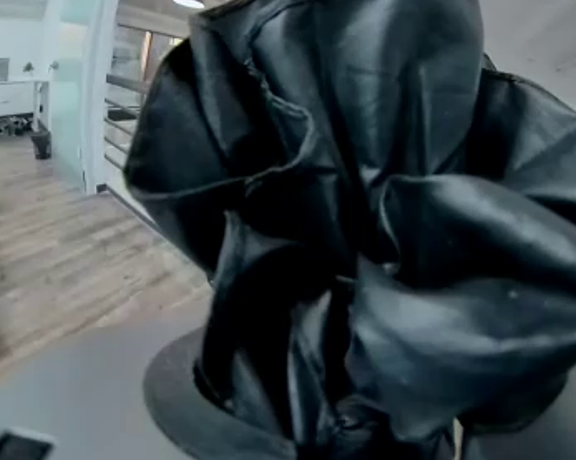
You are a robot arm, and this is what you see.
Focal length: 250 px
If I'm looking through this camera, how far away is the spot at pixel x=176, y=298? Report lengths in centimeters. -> 153.7 centimeters.
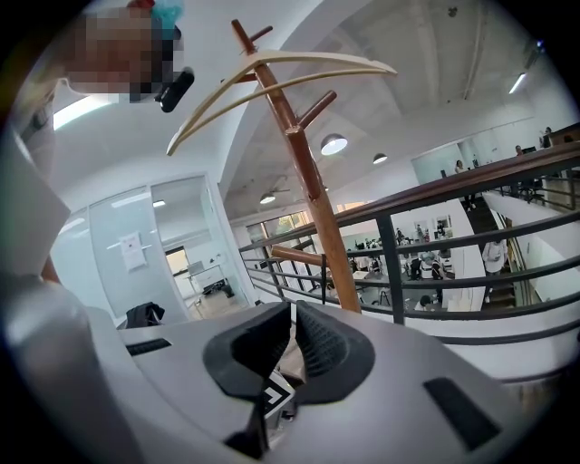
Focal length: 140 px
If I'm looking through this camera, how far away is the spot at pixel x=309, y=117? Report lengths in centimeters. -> 18.8 centimeters.
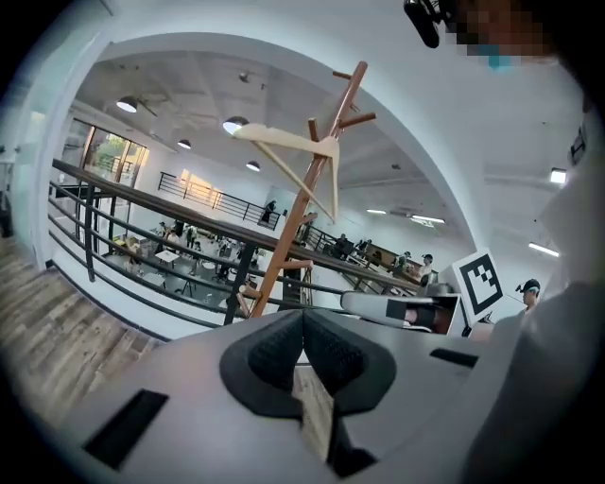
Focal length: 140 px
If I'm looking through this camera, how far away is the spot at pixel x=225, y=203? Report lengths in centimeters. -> 559.4 centimeters.
